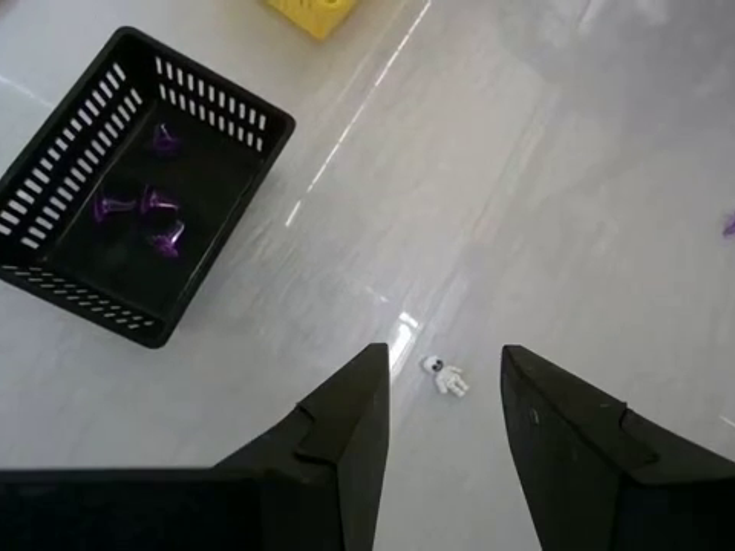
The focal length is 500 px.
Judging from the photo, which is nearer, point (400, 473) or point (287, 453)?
point (287, 453)

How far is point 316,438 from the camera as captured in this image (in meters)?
0.066

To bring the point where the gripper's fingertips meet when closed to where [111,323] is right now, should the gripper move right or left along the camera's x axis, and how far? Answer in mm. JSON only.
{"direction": "left", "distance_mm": 149}

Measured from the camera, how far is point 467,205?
14.59 inches

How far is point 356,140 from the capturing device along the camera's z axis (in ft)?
1.198

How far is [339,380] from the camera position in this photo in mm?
87

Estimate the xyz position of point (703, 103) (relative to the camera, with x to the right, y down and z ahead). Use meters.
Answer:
(0.309, -0.158, 0.432)

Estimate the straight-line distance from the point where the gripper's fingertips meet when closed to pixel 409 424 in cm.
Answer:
24.0

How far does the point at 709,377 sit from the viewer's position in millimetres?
382

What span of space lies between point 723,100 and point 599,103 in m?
0.137

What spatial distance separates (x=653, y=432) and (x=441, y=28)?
39.8 cm

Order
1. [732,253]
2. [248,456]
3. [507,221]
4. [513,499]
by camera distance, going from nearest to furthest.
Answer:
[248,456] → [513,499] → [507,221] → [732,253]

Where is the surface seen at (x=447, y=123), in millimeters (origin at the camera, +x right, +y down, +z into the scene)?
(63, -118, 381)

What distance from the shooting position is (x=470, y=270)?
362mm

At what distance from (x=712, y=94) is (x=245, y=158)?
42.3 centimetres

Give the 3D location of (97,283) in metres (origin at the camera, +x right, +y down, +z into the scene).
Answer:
(-0.164, 0.005, 0.312)

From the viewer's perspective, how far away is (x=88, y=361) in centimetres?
30.8

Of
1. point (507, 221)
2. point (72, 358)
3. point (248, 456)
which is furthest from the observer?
point (507, 221)

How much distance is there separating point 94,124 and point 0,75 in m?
0.086

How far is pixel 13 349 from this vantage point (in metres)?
0.302

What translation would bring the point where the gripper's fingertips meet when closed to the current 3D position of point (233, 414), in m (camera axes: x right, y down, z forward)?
(-0.101, 0.067, 0.208)

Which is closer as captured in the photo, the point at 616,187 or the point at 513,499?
the point at 513,499

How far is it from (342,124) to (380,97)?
38 millimetres

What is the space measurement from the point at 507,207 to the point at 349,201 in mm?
122

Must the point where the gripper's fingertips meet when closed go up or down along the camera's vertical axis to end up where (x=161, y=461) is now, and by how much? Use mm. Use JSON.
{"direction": "down", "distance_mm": 92}

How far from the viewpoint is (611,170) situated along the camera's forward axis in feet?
1.314

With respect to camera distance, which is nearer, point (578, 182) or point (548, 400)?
point (548, 400)
